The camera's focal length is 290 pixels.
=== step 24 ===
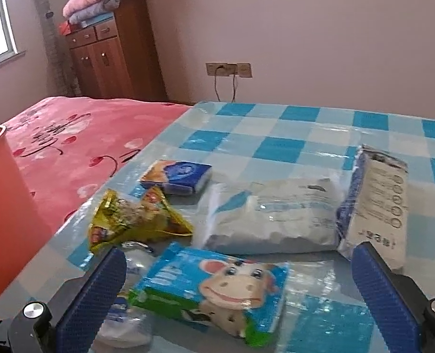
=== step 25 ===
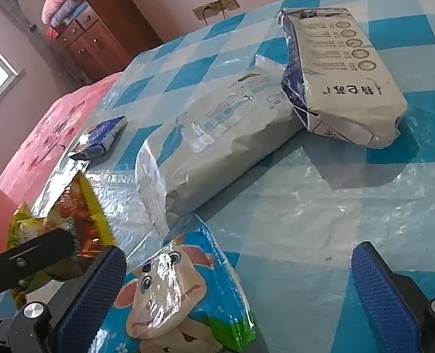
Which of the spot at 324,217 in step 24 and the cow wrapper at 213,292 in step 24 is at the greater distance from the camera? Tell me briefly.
The more distant is the spot at 324,217 in step 24.
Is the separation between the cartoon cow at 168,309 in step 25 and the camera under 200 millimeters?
yep
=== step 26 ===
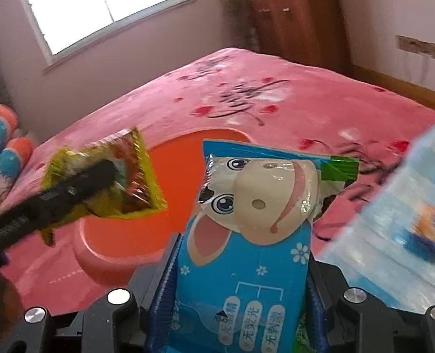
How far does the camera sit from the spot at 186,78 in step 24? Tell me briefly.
It's roughly 2018 millimeters from the lens.
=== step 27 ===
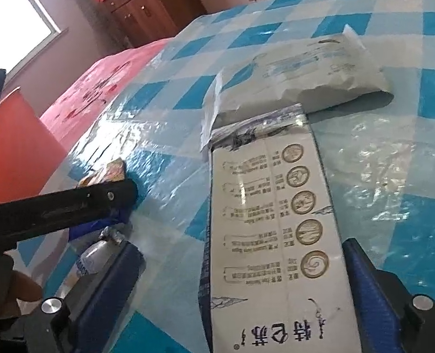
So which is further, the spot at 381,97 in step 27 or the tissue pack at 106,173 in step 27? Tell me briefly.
The tissue pack at 106,173 in step 27 is further.
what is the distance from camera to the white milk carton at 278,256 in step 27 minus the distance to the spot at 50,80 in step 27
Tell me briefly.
Approximately -2289 millimeters.
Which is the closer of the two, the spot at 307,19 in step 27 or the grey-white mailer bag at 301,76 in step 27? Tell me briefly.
Should be the grey-white mailer bag at 301,76 in step 27.
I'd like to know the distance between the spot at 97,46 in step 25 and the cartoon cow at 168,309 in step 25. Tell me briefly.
Roughly 2333 millimeters in a straight line.
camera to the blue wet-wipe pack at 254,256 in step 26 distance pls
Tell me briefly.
93 millimeters, roughly.
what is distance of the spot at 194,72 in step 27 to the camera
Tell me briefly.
The spot at 194,72 in step 27 sits about 328 millimeters away.
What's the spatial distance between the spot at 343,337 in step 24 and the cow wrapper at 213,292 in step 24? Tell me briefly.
It comes to 95 millimeters.
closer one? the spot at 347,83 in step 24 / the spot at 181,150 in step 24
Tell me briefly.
The closer one is the spot at 181,150 in step 24.
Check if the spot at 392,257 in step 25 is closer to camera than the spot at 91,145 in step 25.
yep
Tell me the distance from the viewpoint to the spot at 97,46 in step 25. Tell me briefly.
That's 1977 millimeters.
